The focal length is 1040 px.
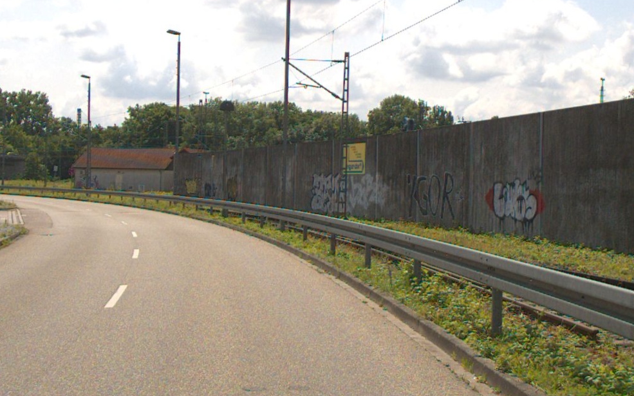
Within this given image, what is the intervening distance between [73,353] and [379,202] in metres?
41.8

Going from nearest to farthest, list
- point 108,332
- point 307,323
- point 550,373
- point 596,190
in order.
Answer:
point 550,373 → point 108,332 → point 307,323 → point 596,190

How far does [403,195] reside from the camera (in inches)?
1841

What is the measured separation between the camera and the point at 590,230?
99.0 feet

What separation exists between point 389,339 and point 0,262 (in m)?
11.7

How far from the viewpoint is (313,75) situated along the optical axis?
48.1 m

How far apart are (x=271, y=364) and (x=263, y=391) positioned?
3.90 ft

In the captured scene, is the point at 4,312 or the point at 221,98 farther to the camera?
the point at 221,98

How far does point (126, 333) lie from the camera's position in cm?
1034

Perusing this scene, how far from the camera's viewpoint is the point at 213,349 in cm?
928

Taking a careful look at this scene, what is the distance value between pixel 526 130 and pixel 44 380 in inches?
1113

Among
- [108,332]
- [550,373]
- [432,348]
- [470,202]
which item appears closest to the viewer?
[550,373]

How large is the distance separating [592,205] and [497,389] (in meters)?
23.3

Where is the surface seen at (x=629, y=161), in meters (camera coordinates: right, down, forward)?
(8.39, -0.94, 28.10)

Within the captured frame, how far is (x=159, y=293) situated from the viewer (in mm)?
14041

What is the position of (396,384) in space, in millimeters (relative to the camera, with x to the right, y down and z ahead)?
(593, 1332, 7808)

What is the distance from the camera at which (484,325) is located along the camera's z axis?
10.4 metres

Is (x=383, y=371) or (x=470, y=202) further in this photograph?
(x=470, y=202)

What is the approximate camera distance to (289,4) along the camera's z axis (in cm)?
3354

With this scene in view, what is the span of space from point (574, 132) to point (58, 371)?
25185mm

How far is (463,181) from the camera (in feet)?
131

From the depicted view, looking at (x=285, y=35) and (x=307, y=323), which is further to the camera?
(x=285, y=35)

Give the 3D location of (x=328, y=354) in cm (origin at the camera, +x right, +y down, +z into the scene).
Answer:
(10, 133, 924)
